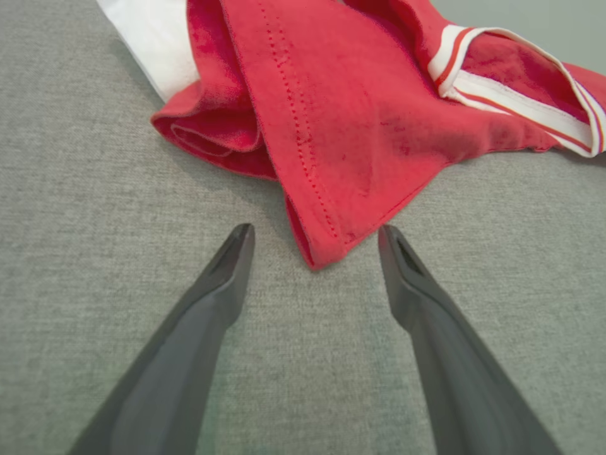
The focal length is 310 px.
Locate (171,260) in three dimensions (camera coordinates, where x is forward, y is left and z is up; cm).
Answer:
(10.6, 4.5, -1.1)

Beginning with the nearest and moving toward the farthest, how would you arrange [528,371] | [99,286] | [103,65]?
[99,286]
[528,371]
[103,65]

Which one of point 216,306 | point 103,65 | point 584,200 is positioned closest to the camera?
point 216,306

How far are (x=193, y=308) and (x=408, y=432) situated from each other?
79mm

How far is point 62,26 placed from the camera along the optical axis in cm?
16.0

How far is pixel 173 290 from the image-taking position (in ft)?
0.331

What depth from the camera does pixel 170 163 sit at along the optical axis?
0.412 feet

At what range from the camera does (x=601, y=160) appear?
0.713 feet

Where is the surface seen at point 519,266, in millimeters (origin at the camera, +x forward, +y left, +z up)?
(141, -102, -18)

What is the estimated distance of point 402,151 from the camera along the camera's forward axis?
0.460ft

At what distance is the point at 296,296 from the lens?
0.359ft

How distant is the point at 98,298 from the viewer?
0.094 m

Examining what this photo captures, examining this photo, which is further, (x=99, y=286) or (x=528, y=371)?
(x=528, y=371)

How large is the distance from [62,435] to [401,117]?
0.155 metres

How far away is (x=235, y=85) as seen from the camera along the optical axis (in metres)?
0.108

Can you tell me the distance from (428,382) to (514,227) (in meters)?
0.121

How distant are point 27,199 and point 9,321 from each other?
0.141ft

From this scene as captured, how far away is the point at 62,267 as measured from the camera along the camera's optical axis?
96 mm

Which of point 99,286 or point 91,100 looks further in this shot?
point 91,100

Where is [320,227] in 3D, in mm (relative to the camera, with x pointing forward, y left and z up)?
(110, -7, 0)

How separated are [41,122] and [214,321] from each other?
0.118 meters

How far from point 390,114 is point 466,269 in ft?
0.245

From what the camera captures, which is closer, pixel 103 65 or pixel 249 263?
pixel 249 263
